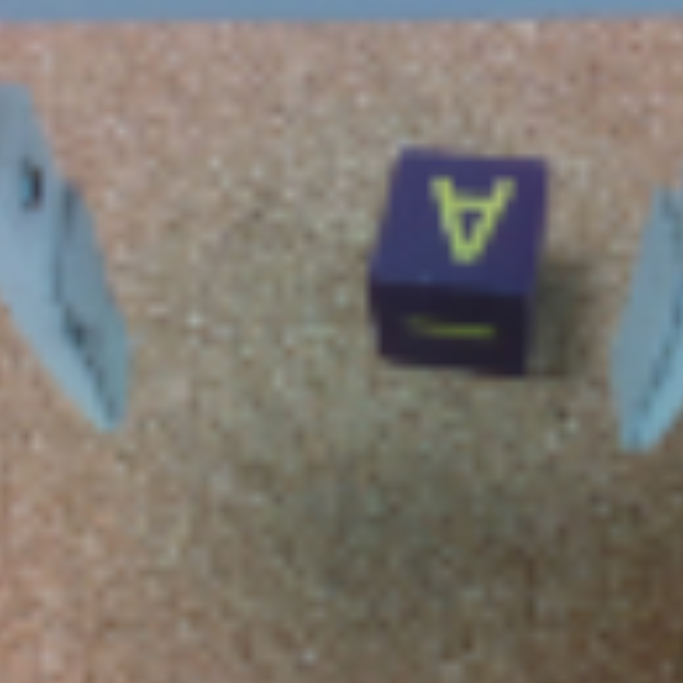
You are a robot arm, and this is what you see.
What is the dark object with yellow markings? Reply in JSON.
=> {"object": "cube"}
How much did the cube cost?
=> I can't tell the cube's price from the photo.
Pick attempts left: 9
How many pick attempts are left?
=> There are 9 pick attempts left.
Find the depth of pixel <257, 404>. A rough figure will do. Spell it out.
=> Twenty-five centimetres.
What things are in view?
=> A dark purple cube with yellow markings sits on a speckled brown surface between two light blue gripper fingers.
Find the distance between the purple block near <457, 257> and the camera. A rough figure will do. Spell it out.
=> Twenty-two centimetres.
